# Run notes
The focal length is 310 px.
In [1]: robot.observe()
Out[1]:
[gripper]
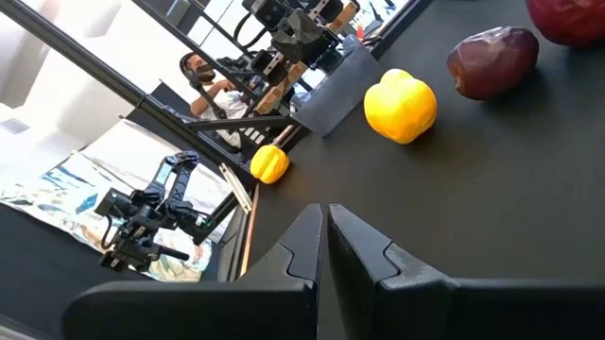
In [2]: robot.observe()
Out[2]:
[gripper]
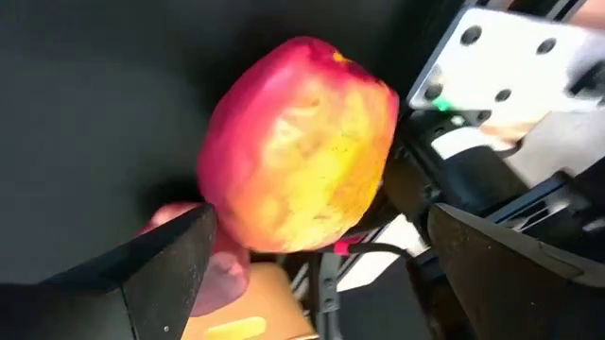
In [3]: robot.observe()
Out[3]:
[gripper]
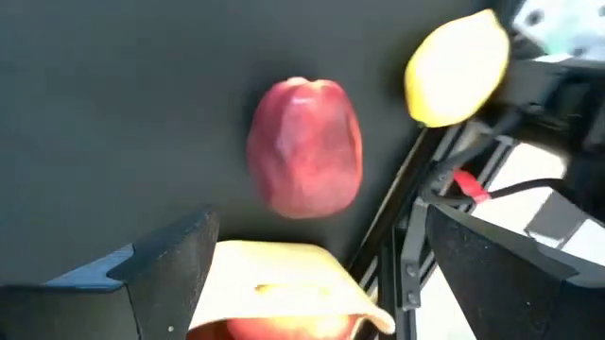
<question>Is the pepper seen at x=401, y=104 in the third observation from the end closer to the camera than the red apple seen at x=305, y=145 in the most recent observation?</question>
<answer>No</answer>
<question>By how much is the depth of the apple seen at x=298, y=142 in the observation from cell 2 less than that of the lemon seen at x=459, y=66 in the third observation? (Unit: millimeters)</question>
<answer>68 mm</answer>
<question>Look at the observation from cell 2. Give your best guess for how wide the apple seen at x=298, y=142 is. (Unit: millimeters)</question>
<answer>78 mm</answer>
